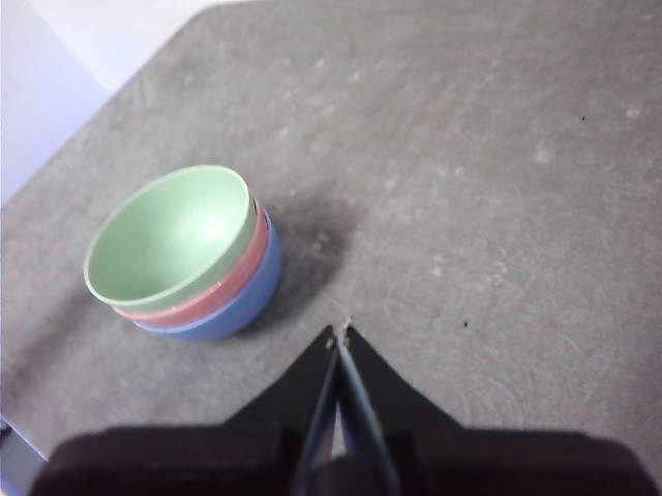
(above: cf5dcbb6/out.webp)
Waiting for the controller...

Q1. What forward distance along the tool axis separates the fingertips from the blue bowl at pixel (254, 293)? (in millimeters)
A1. 237mm

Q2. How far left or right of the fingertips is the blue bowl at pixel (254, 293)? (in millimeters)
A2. 71mm to the left

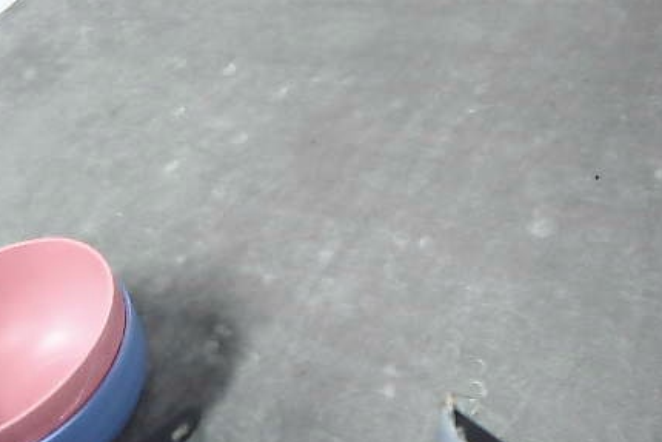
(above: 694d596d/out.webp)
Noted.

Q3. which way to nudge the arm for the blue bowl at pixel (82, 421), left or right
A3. left

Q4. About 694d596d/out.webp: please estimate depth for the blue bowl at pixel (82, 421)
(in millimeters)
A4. 360mm

